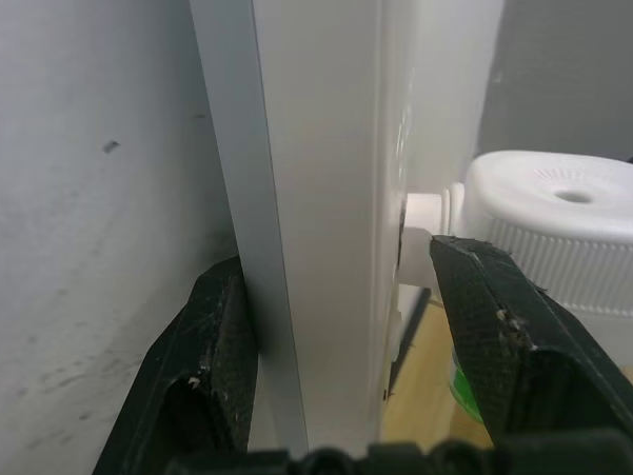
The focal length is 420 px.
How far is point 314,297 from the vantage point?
8.4 centimetres

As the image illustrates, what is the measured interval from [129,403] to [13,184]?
1.43 inches

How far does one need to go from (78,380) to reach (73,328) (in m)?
0.01

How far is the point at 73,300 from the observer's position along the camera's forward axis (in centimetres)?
7.3

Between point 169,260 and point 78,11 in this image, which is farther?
point 169,260

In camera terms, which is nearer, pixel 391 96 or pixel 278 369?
pixel 391 96

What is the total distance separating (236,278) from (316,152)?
31mm

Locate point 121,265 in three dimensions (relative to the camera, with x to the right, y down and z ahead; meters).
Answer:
(-0.038, 0.006, 0.080)

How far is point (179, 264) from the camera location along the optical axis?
0.09 meters

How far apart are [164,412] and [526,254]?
0.08 meters

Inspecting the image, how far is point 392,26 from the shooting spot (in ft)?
0.20

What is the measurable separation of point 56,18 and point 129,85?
0.01 metres

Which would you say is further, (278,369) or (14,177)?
(278,369)

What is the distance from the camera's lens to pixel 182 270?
3.76 inches

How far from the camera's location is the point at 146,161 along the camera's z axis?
80mm

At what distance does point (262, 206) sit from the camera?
75 millimetres

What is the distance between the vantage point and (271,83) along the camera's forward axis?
0.214ft

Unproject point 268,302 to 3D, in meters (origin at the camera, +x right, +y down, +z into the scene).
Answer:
(-0.010, 0.013, 0.086)

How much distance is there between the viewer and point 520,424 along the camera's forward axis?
0.214 ft

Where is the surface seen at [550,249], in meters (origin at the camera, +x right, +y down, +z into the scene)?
(0.053, 0.003, 0.093)
